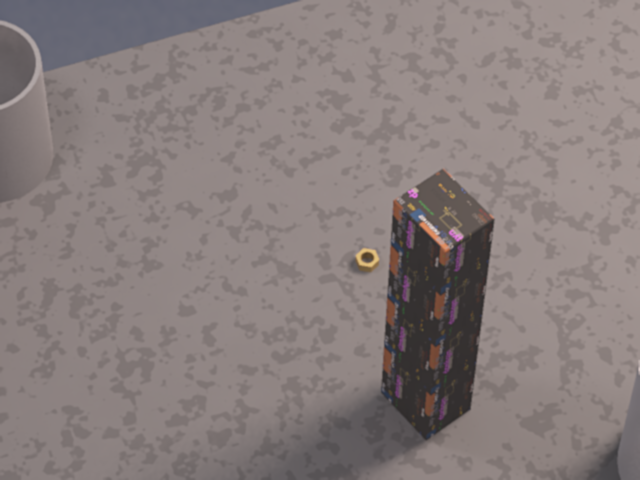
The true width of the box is 0.06 m.
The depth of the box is 1.27 m.
